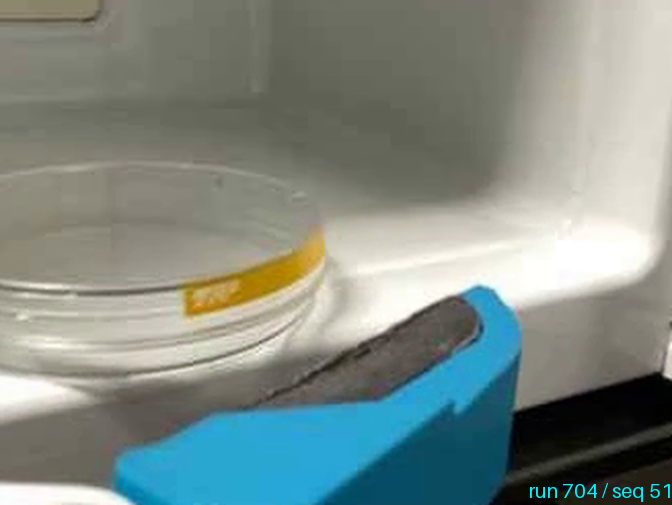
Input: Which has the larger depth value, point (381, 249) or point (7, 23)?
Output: point (7, 23)
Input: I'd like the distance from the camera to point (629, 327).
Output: 9.5 inches
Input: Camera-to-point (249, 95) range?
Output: 18.5 inches
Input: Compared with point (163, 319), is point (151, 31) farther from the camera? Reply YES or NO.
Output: YES
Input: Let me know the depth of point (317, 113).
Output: 16.7 inches
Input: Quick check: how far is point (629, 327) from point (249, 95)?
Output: 10.9 inches
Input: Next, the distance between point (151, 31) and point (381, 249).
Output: 9.2 inches
